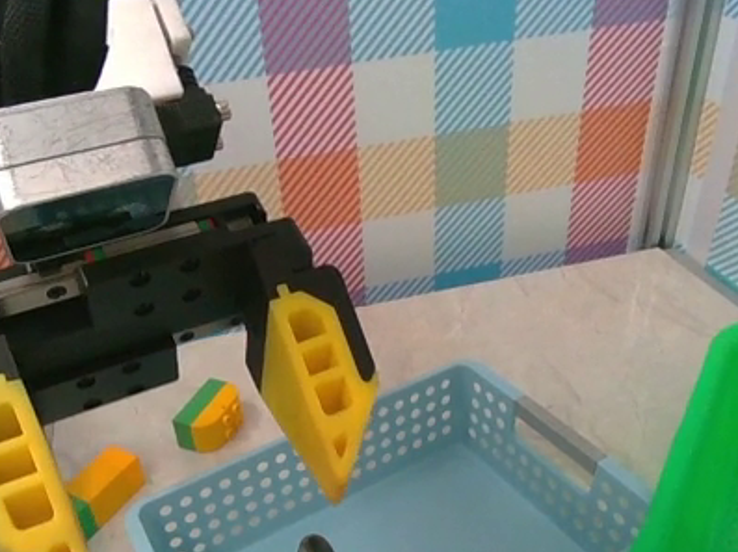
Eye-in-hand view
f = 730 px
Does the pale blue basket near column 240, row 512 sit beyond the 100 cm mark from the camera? No.
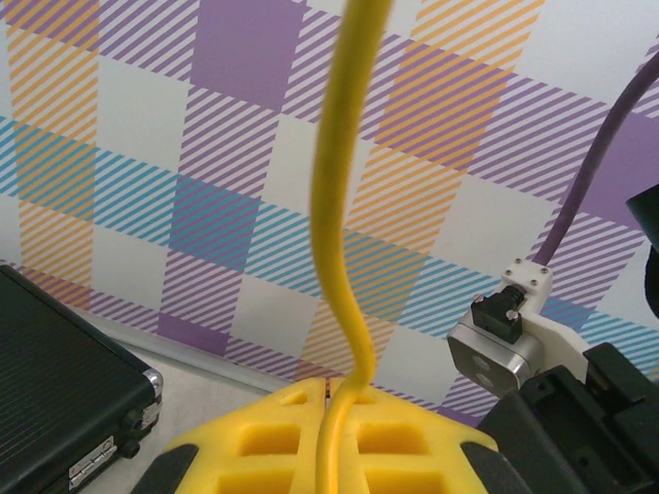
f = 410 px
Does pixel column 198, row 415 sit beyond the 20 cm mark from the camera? Yes.
